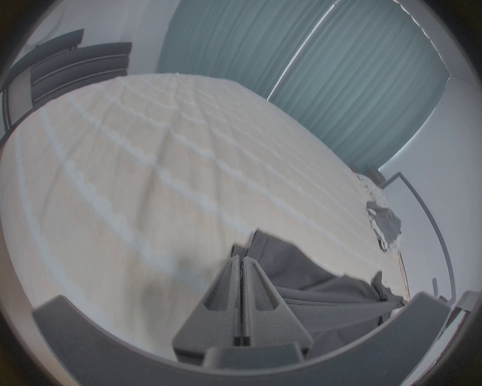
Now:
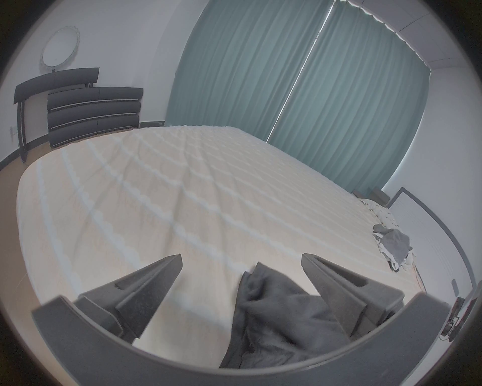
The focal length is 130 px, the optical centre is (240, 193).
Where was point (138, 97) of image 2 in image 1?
[126, 52]
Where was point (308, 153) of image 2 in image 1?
[309, 120]
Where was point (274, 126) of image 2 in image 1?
[276, 85]
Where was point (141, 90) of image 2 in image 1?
[130, 44]
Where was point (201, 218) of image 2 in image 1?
[191, 162]
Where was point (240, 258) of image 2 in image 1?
[237, 211]
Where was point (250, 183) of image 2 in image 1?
[249, 134]
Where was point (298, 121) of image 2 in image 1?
[304, 83]
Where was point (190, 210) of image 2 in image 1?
[178, 154]
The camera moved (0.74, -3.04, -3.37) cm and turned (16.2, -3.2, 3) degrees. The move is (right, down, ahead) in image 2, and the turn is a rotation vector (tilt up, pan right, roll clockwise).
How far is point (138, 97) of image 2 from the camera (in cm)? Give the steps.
In image 1: (126, 52)
Lens distortion: too large to triangulate
Depth by eye ≈ 114.8 cm
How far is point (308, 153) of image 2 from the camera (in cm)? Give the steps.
In image 1: (309, 120)
Lens distortion: too large to triangulate
Depth by eye ≈ 140.4 cm
